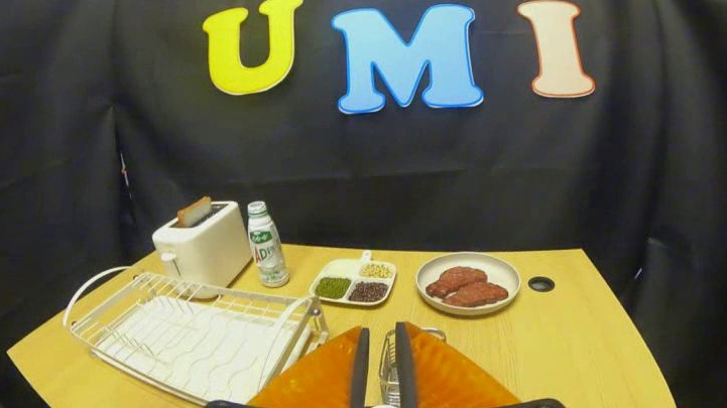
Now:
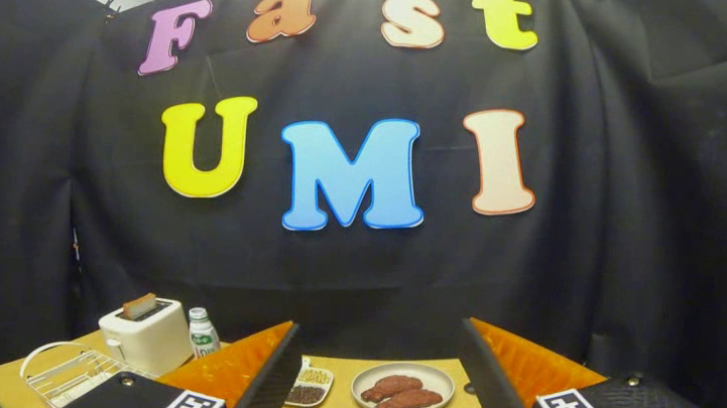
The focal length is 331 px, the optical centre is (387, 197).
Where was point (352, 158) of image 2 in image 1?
[407, 40]
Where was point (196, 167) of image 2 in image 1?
[243, 65]
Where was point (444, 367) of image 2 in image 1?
[508, 258]
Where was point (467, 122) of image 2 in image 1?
[521, 9]
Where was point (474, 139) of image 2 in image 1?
[530, 25]
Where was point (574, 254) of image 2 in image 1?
[633, 149]
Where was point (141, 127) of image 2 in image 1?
[180, 43]
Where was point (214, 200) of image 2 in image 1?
[264, 94]
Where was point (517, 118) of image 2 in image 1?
[572, 9]
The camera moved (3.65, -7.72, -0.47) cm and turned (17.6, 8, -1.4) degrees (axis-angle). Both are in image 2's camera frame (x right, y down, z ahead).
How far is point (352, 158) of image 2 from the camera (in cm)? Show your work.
Match in image 1: (407, 40)
Lens distortion: too large to triangulate
Estimated depth ≈ 79.7 cm
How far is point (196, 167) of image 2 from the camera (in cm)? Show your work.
Match in image 1: (243, 65)
Lens distortion: too large to triangulate
Estimated depth ≈ 77.8 cm
